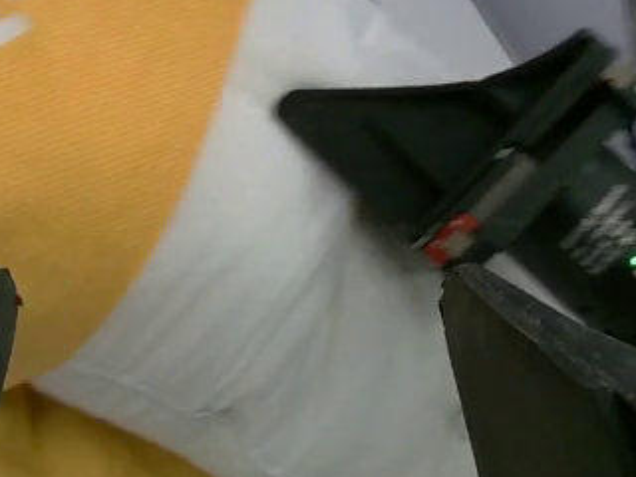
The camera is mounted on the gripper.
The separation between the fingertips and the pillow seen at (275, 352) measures 14.7 cm.
